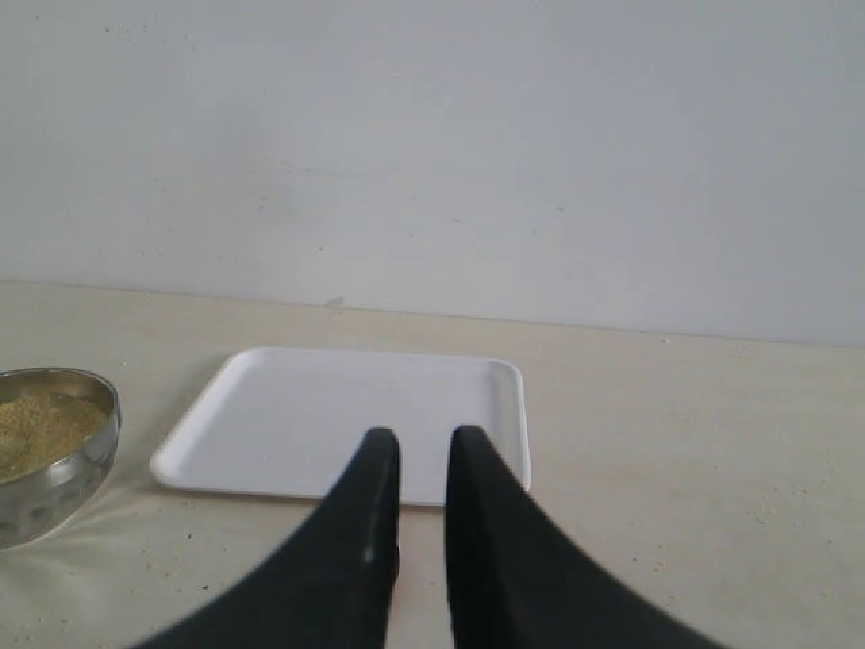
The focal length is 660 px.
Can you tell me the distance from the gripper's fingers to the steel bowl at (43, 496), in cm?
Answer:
33.9 centimetres.
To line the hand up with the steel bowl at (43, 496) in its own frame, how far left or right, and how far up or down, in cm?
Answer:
Left 21.1 centimetres / down 16.2 centimetres.
